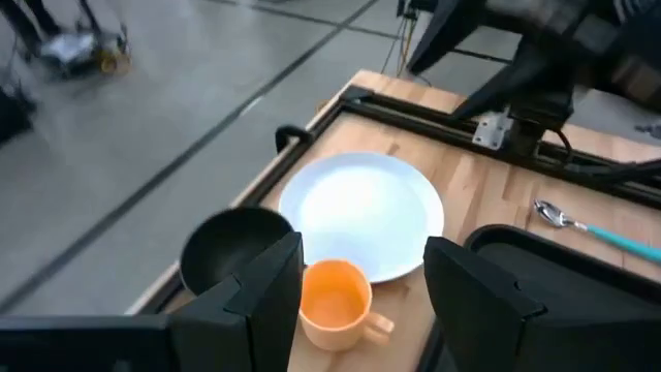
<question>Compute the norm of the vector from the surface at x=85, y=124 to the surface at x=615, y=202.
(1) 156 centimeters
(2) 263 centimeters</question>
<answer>(2)</answer>
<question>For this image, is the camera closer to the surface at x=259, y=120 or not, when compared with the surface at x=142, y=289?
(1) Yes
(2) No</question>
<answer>(2)</answer>
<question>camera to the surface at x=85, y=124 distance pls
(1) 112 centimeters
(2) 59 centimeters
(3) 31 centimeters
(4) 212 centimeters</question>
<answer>(4)</answer>
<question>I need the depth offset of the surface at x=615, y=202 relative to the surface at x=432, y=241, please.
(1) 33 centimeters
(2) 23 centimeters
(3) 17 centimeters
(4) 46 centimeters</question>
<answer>(4)</answer>
